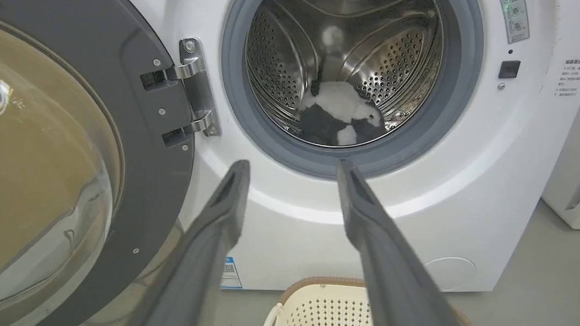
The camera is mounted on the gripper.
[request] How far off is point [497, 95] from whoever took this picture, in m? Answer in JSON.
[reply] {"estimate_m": 0.342}
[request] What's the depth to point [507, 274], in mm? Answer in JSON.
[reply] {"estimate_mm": 590}
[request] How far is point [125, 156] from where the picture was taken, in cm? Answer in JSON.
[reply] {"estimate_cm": 31.5}
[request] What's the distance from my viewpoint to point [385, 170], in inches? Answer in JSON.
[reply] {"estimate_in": 16.6}
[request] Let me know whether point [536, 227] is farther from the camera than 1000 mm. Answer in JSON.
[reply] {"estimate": false}
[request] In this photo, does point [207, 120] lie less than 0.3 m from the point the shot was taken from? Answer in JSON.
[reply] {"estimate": false}
